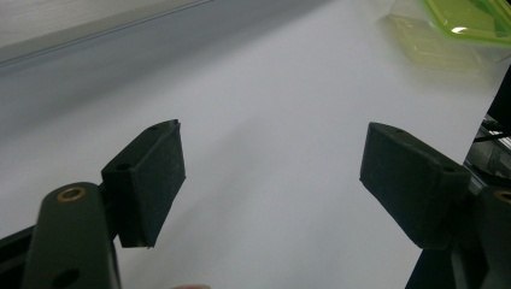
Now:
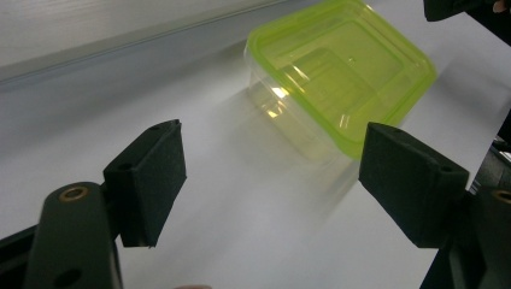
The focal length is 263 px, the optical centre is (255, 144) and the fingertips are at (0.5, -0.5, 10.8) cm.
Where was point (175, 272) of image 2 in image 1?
[176, 267]
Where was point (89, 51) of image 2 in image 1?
[80, 34]
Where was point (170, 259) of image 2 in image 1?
[171, 254]
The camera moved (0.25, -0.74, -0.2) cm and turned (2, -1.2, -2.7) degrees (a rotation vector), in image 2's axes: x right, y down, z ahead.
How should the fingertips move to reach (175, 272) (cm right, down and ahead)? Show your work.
Same point in image 1: (176, 267)
Lens distortion: too large to triangulate
Estimated depth ≈ 13.9 cm
Right of the camera = (x − centre x) × depth ÷ focal length = (175 − 255) × 13.9 ÷ 263 = -4.2 cm
Down from the camera = (y − centre y) × depth ÷ focal length = (272 − 144) × 13.9 ÷ 263 = 6.8 cm
Offset = (right, down, depth) − fingertips = (-4.2, 6.8, 13.9) − (0.5, -0.5, 10.8) = (-4.7, 7.3, 3.1) cm
Between the fingers? no
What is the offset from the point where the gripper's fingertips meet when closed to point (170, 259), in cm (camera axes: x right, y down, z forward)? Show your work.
Same point in image 1: (171, 254)
Lens distortion: small
Corrected for the turn = (171, 254) rotated by (-2, 1.2, 2.7) degrees = (170, 260)
Disparity in y = 260 − 259 = 1 px, too small to triangulate
Estimated depth ≈ 14.1 cm
Right of the camera = (x − centre x) × depth ÷ focal length = (170 − 255) × 14.1 ÷ 263 = -4.6 cm
Down from the camera = (y − centre y) × depth ÷ focal length = (259 − 144) × 14.1 ÷ 263 = 6.2 cm
Offset = (right, down, depth) − fingertips = (-4.6, 6.2, 14.1) − (0.5, -0.5, 10.8) = (-5.1, 6.7, 3.3) cm
Between the fingers? no
